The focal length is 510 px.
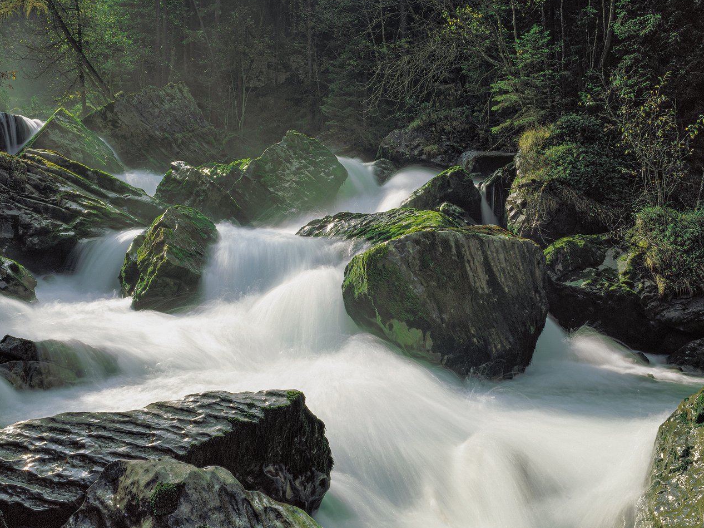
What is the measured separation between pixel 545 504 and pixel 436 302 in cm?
251

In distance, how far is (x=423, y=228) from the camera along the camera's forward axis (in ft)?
21.5

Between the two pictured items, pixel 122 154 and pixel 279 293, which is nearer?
pixel 279 293

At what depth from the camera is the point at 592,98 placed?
36.9ft

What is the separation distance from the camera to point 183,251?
7979 millimetres

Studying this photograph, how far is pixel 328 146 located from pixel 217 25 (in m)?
8.21

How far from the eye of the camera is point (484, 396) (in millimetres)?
6151

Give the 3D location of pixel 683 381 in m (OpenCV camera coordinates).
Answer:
(4.37, 1.46, 7.08)

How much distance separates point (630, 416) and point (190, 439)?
5026 mm

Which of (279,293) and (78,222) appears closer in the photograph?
(279,293)

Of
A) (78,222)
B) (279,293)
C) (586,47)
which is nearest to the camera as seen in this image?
(279,293)

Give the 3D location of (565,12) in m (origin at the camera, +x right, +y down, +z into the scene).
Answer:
(6.45, -7.72, 14.73)

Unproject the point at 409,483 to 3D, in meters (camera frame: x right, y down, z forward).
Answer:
(0.46, 1.72, 4.42)

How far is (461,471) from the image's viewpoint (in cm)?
455

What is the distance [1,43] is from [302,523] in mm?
30008

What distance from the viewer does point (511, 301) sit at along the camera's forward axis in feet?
21.5

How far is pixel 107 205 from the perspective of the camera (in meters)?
9.91

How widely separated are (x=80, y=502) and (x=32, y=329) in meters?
3.97

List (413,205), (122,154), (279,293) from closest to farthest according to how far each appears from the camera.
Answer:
(279,293), (413,205), (122,154)

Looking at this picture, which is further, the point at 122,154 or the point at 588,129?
the point at 122,154

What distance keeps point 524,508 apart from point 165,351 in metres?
4.07

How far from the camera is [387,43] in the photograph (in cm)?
1998

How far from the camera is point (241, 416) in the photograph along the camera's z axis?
342 cm
